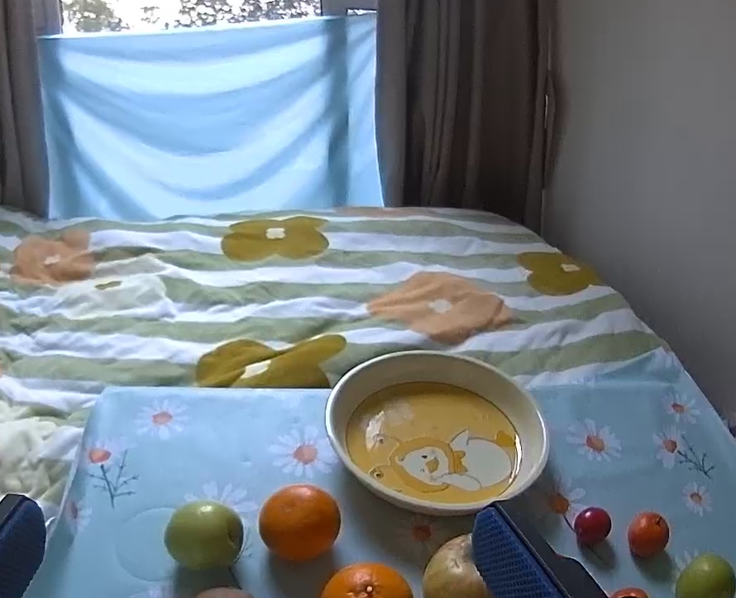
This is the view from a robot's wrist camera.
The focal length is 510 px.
| pixel (139,415) vs pixel (608,187) nearer camera | pixel (139,415) |
| range offset pixel (303,48) behind pixel (11,29) (m) | 0.4 |
| pixel (211,251) distance to camera (m) | 1.2 |
